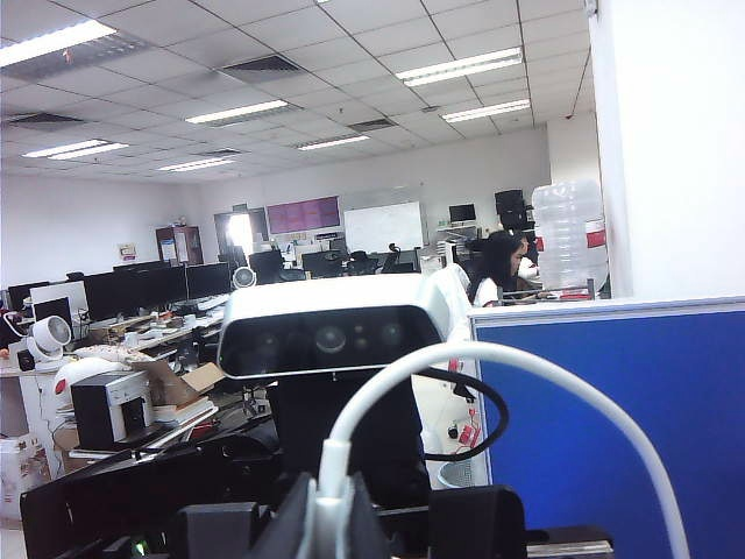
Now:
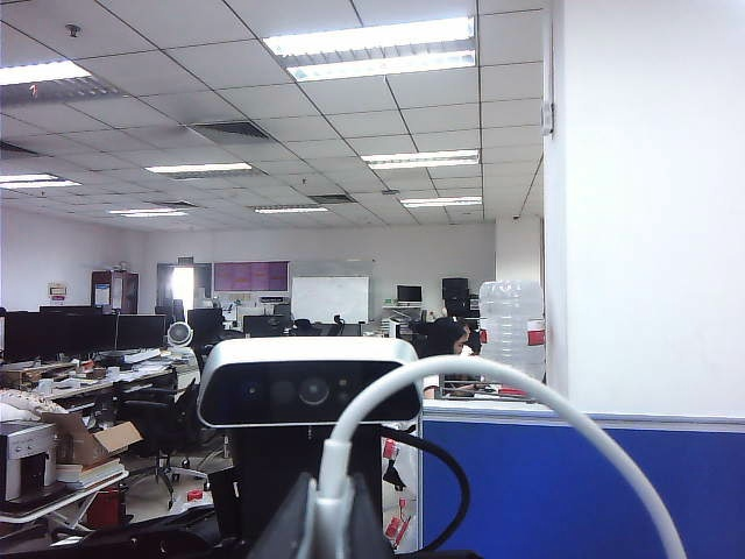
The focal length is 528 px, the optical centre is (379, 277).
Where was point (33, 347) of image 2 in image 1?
[113, 305]
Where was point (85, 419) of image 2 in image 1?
[171, 365]
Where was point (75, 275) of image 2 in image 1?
[140, 234]
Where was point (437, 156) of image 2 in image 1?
[476, 61]
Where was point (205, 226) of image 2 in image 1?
[252, 171]
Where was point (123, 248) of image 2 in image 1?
[180, 203]
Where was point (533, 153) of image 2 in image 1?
[581, 41]
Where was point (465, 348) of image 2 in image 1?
[523, 260]
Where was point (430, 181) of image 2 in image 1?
[471, 90]
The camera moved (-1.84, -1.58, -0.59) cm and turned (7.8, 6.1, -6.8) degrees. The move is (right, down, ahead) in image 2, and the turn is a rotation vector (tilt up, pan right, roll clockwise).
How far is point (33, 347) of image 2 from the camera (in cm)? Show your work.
Match in image 1: (113, 305)
Lens distortion: small
Without the rotation = (113, 305) rotated by (-7.8, -6.1, 6.8) degrees = (28, 344)
Parallax in x = 28 − 33 = -5 px, too small to triangulate
Estimated depth ≈ 305.7 cm
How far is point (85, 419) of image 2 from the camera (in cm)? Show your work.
Match in image 1: (171, 365)
Lens distortion: small
Without the rotation = (171, 365) rotated by (-7.8, -6.1, 6.8) degrees = (81, 416)
Parallax in x = 81 − 85 = -4 px, too small to triangulate
Estimated depth ≈ 271.6 cm
